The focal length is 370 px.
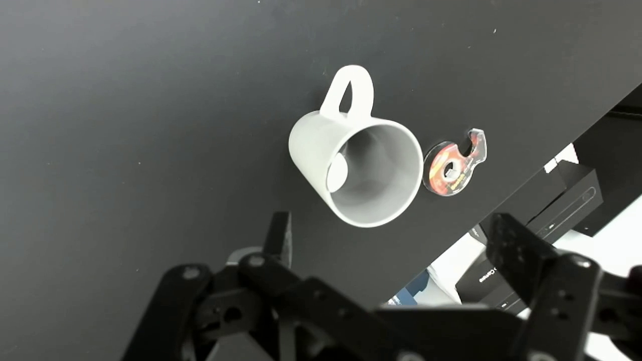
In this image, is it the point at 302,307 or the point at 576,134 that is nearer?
the point at 302,307

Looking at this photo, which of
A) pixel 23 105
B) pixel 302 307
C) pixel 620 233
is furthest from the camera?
pixel 620 233

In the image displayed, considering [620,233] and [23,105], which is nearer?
[23,105]

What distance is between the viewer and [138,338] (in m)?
0.084

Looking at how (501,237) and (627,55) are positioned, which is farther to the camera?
(627,55)

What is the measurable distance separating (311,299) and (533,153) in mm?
518

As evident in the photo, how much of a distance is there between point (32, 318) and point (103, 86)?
231 mm

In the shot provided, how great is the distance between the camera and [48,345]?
36.1 centimetres

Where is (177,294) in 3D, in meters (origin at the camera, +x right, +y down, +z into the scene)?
(-0.039, 0.030, 0.098)

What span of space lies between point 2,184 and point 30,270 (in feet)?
0.272

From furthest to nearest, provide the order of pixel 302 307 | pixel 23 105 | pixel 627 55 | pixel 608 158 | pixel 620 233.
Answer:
pixel 608 158
pixel 620 233
pixel 627 55
pixel 23 105
pixel 302 307

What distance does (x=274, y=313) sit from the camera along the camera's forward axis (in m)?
0.099

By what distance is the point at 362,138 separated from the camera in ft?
1.207

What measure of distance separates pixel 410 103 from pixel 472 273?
547 mm

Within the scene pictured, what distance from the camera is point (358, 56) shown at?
381 mm

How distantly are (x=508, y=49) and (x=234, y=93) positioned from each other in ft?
1.081

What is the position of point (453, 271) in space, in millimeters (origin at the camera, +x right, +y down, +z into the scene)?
(297, 204, 841)

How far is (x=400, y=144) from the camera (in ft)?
1.004

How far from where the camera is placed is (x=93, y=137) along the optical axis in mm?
319

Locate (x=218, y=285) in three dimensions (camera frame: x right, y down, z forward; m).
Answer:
(-0.032, 0.031, 0.112)

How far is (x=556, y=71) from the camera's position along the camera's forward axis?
48.0cm

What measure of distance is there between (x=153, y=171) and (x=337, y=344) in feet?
1.037

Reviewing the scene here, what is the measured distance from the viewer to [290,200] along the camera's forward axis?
40.4cm
